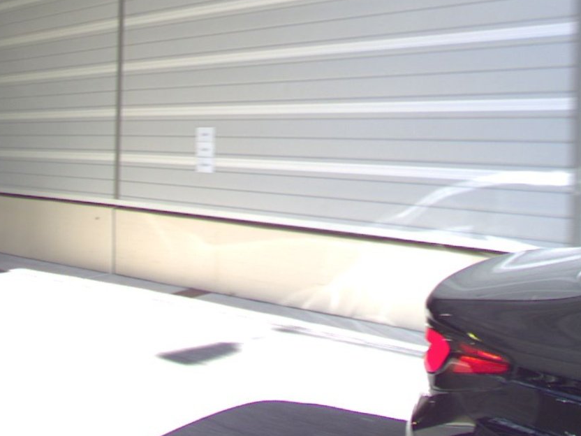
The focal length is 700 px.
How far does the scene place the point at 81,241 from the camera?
829 cm

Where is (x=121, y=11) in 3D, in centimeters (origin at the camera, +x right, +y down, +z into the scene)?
(-194, -229, 767)

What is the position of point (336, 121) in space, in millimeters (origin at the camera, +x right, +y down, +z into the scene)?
(386, -803, 5975)

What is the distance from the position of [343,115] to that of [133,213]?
295 cm

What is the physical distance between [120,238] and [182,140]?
57.0 inches

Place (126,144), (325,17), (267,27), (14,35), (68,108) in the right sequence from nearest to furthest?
(325,17)
(267,27)
(126,144)
(68,108)
(14,35)

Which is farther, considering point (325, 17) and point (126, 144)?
point (126, 144)

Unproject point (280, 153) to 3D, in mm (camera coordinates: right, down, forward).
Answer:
(-98, -579, 6385)

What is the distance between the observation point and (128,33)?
7.66m

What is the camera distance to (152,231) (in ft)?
24.6

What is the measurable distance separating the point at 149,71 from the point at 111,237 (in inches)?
75.8

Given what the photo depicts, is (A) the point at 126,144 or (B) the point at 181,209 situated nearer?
(B) the point at 181,209

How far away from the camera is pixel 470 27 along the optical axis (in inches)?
205

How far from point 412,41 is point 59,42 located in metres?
4.95

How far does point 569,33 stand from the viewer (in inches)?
188

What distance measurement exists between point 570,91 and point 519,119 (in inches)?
14.6

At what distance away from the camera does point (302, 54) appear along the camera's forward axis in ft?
20.2

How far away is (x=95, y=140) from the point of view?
26.5ft

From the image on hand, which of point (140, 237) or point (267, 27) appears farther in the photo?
point (140, 237)

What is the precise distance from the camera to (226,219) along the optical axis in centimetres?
696

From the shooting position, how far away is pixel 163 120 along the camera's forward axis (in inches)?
289

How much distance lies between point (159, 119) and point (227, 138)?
3.37 feet

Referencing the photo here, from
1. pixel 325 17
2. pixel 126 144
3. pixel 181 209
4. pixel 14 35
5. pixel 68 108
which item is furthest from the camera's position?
pixel 14 35
